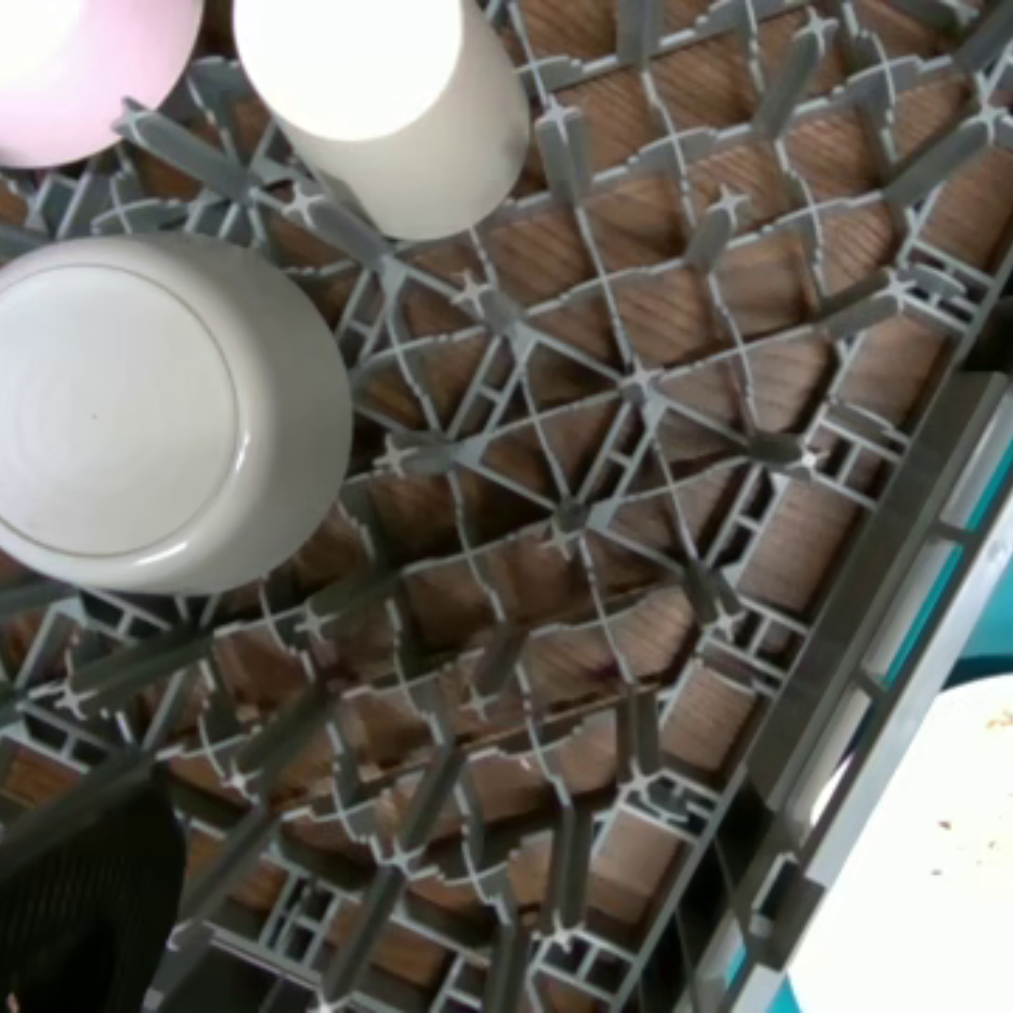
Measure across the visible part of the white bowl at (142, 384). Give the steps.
Actual size ≈ 9.9 cm
Opposite edges: (140, 237), (140, 589)
Apparent size = 589 - 237 = 352 px
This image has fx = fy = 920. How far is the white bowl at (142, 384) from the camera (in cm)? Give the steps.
Depth = focal length × actual size / apparent size = 920 × 9.9 / 352 = 25.9 cm
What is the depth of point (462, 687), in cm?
34.9
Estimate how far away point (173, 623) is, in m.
0.341
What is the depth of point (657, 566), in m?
0.346
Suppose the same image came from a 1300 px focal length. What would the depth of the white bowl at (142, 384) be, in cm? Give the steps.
Depth = focal length × actual size / apparent size = 1300 × 9.9 / 352 = 36.6 cm
